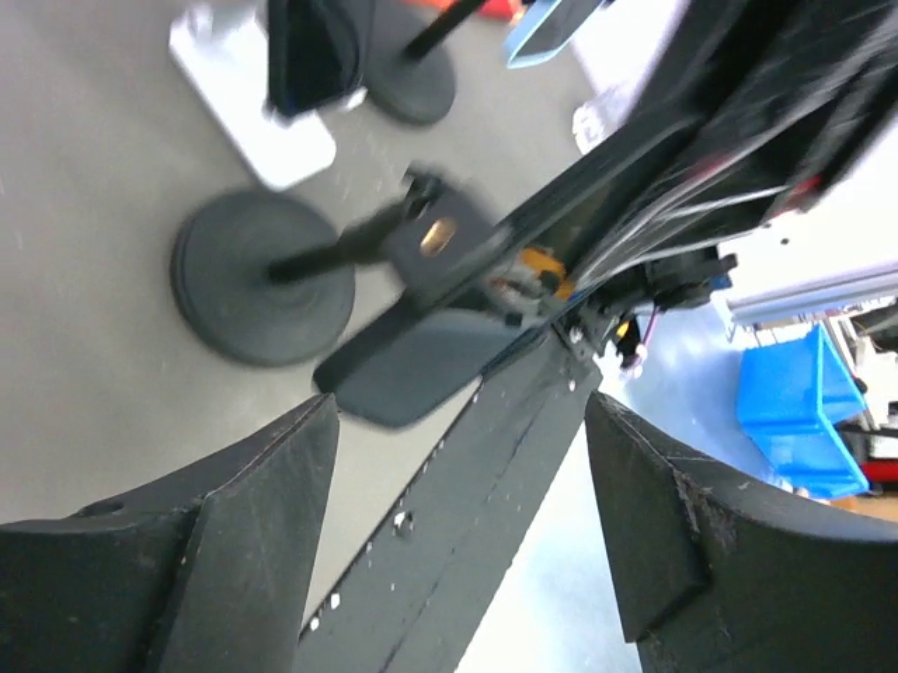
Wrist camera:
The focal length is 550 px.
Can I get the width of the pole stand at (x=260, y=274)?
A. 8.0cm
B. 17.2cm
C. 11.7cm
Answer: C
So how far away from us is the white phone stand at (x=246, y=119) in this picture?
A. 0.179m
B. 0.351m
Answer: B
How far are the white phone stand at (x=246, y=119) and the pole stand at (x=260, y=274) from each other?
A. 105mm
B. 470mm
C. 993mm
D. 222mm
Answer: A
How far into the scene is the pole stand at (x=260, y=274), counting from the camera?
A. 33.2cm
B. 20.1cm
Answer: A
